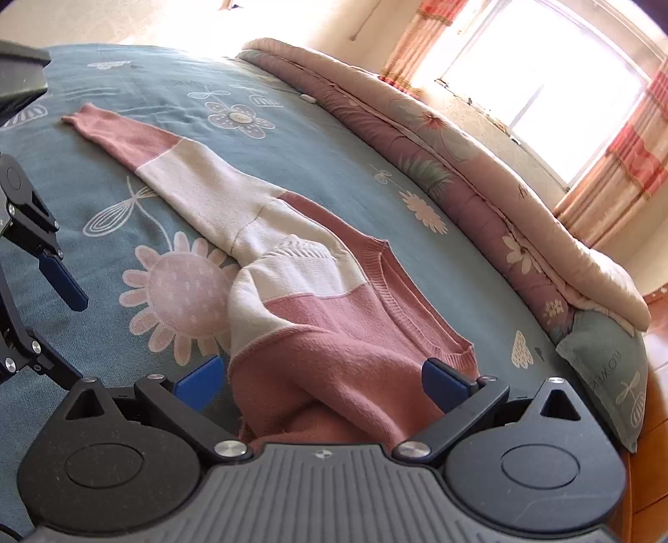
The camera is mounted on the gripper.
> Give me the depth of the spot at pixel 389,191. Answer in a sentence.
By my estimate, the spot at pixel 389,191 is 66.7 cm from the camera.
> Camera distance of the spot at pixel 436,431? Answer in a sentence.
The depth of the spot at pixel 436,431 is 6.5 cm.
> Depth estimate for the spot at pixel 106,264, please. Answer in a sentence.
Seen from the camera, the spot at pixel 106,264 lies at a depth of 23.3 cm.
